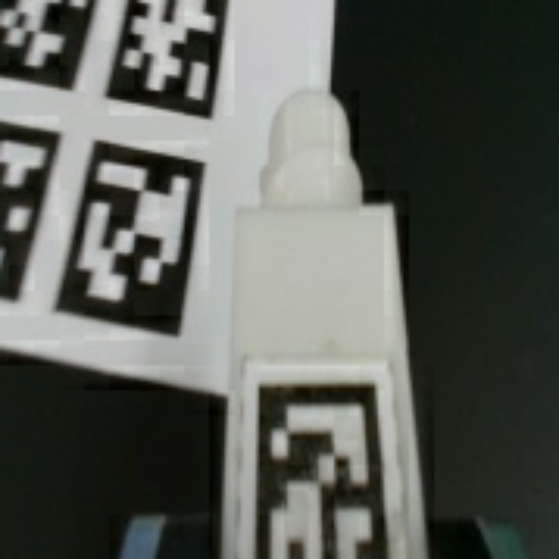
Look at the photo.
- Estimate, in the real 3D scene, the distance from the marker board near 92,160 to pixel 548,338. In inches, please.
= 7.3
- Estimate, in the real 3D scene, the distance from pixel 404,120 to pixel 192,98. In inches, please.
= 3.7
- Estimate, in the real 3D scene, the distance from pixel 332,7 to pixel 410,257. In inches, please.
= 3.4
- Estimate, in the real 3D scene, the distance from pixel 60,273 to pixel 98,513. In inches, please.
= 2.3
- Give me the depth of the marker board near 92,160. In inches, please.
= 8.2
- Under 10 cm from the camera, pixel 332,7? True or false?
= false
